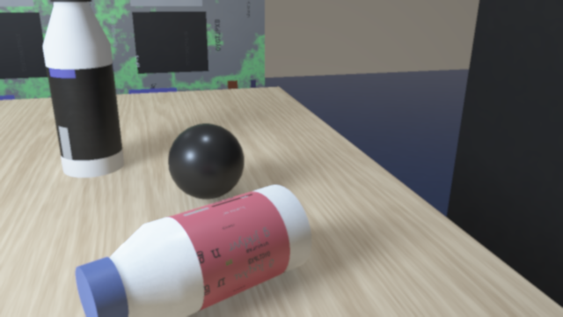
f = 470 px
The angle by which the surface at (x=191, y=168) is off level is 80°.
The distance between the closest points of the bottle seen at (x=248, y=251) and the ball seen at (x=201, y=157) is 55 mm.
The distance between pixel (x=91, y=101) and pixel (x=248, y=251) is 219 mm.
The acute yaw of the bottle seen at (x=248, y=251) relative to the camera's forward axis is 52°.
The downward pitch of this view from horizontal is 21°.
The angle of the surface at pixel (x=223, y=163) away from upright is 14°.
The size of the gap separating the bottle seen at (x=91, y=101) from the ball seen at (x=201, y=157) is 70 mm.
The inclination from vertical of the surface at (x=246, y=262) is 9°.
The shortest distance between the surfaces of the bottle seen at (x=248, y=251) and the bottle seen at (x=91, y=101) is 170 mm.
